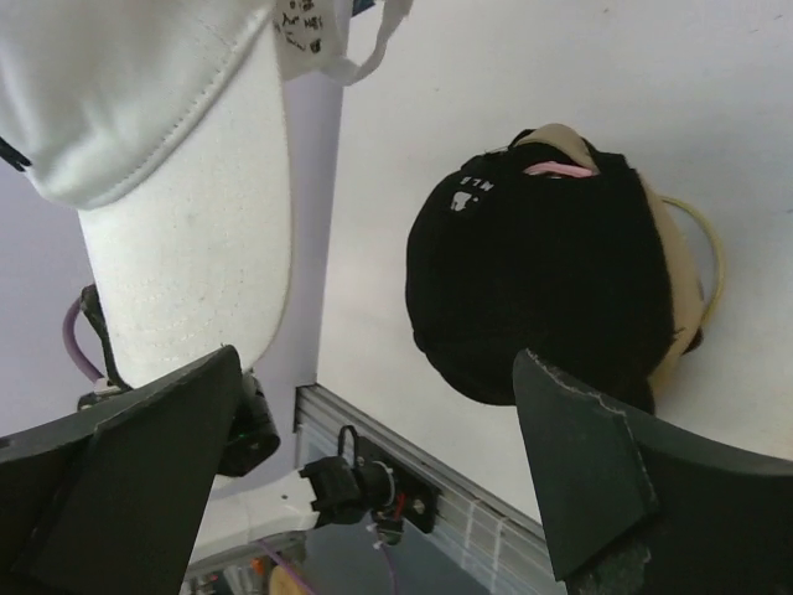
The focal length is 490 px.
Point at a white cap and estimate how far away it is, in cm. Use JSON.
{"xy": [161, 186], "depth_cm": 16.4}
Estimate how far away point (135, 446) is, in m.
0.089
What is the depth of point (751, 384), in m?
0.373
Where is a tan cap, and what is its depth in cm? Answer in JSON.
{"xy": [682, 279], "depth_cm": 26.8}
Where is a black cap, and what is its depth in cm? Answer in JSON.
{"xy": [545, 298], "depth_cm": 26.3}
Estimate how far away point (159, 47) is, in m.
0.147
